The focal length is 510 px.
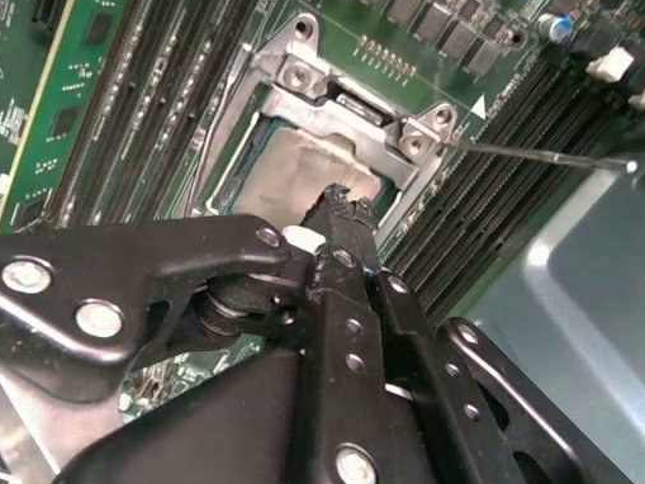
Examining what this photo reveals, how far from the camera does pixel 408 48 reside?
0.164 metres

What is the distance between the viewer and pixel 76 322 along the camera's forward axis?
0.065 m

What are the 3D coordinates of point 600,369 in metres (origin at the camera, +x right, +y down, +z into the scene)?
(0.086, 0.040, 0.158)

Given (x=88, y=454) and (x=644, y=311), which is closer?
(x=88, y=454)

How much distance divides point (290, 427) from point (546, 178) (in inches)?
6.22

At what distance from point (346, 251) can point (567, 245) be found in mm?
108

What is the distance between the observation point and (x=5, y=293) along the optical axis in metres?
0.062

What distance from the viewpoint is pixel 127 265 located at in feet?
0.262

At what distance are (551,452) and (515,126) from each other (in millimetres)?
119

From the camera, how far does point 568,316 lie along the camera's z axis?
0.583ft

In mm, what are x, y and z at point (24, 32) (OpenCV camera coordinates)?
(-91, -64, 151)

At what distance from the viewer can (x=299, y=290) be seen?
111mm

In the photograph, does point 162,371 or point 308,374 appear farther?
point 162,371

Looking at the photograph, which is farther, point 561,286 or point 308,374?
point 561,286

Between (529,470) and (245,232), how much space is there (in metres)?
0.074

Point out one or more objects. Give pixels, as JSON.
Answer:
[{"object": "thin wire locking lever", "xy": [546, 153]}]

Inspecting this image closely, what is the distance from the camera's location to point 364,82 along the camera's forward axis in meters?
0.168

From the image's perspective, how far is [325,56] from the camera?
0.163 meters
